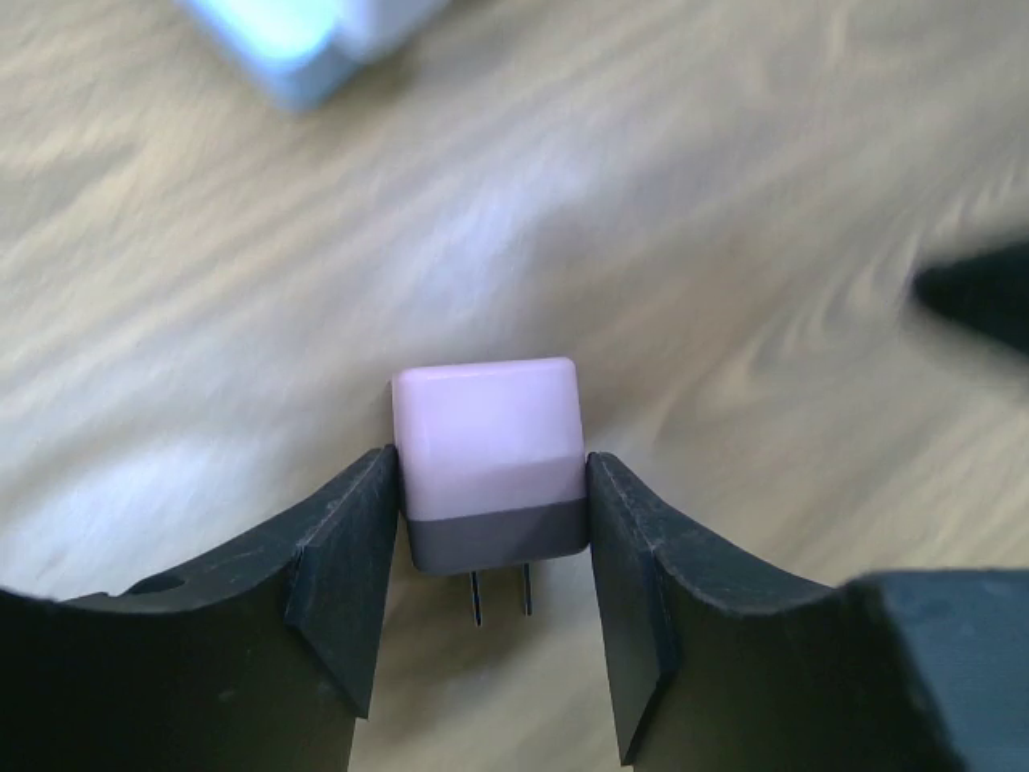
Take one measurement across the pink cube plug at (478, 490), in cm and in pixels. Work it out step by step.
Real size: about 3.9 cm
Edge pixels: (406, 499), (585, 479)
Size in pixels = sqrt((585 - 406)^2 + (499 - 479)^2) = 180 px
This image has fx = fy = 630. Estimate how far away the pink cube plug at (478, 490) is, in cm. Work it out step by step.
Distance from the camera = focal length * real size / size in pixels = 630 * 3.9 / 180 = 13.7 cm
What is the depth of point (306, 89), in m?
0.149
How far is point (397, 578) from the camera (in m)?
0.157
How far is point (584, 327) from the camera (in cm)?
17.0
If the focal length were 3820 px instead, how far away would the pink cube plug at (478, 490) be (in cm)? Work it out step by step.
Distance from the camera = focal length * real size / size in pixels = 3820 * 3.9 / 180 = 82.8 cm
